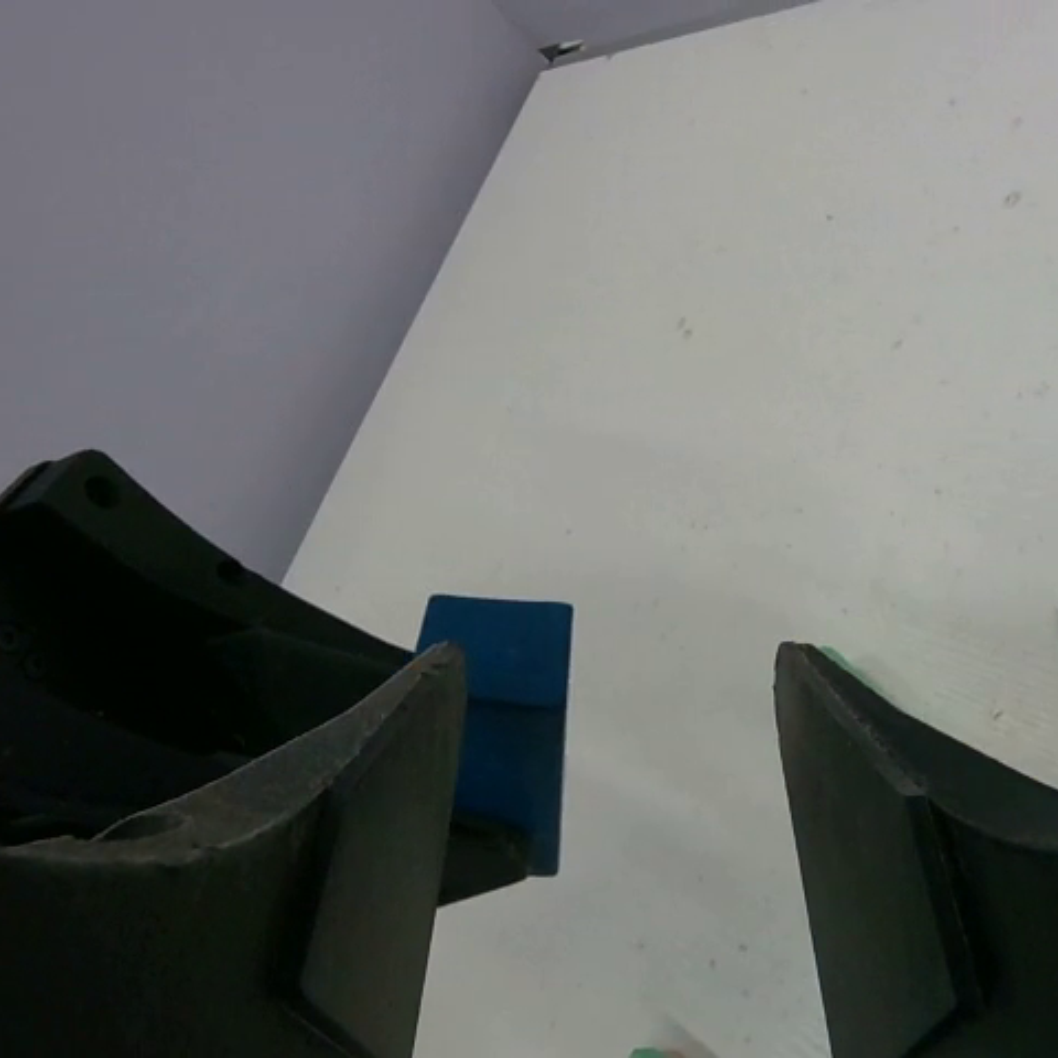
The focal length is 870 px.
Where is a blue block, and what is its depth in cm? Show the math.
Position in the image: (514, 644)
Opposite edges: (485, 815), (497, 600)
Span in the image = √((497 − 485)² + (815 − 600)²) = 215 px
True span ≈ 4.6 cm
Depth = focal length × true span ÷ span in the image = 870 × 4.6 ÷ 215 = 18.6 cm
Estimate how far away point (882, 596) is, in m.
0.368
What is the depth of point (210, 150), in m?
0.619
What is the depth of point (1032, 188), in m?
0.402
